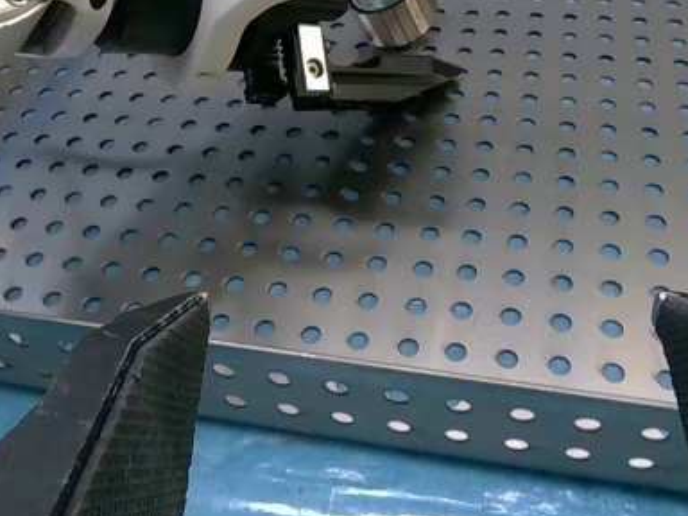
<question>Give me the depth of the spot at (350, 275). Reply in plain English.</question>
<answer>It's about 23.0 cm away.</answer>
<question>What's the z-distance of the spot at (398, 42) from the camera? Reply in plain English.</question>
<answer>About 29.8 cm.</answer>
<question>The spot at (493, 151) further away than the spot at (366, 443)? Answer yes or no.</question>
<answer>Yes.</answer>
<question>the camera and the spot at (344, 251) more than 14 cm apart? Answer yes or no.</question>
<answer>Yes.</answer>
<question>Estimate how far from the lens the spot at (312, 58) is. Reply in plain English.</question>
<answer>Estimated at 22.4 cm.</answer>
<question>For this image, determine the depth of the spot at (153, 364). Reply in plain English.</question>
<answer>Maybe 7.9 cm.</answer>
